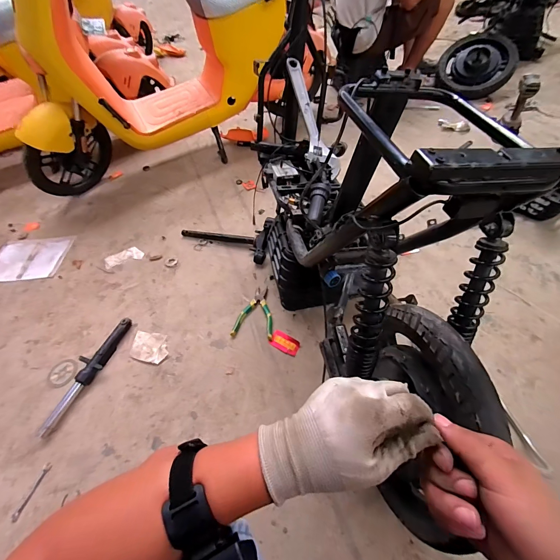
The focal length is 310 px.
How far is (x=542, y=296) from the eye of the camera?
0.966 meters

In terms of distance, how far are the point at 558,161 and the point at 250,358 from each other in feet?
2.530

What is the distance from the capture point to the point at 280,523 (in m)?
0.664

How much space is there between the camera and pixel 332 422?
0.819 ft

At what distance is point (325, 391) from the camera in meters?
0.281

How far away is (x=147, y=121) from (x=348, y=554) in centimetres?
176.1

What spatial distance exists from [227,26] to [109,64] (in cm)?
86.1

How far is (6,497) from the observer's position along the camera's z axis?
2.428ft

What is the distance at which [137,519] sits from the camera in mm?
259

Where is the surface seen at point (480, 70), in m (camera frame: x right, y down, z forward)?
(1.184, -1.240, 1.816)

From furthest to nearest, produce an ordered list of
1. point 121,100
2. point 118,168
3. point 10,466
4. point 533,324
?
point 118,168, point 121,100, point 533,324, point 10,466

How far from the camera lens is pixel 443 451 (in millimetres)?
243

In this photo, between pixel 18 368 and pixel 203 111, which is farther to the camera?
pixel 203 111

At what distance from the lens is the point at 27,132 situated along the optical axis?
122.7 centimetres

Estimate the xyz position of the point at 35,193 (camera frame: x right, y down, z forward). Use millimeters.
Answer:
(-1300, -459, 1635)

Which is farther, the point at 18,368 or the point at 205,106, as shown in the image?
the point at 205,106

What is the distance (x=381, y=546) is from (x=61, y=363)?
99.4 cm

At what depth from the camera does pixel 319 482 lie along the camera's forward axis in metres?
0.245

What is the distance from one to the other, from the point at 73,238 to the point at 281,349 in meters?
1.133

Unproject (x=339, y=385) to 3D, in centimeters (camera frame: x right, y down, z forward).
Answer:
(5.3, 9.5, 27.5)

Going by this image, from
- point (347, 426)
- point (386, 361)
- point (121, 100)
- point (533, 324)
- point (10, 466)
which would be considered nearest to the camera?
point (347, 426)

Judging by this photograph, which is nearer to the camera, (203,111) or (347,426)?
(347,426)

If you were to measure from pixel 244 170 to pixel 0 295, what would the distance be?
3.876 ft
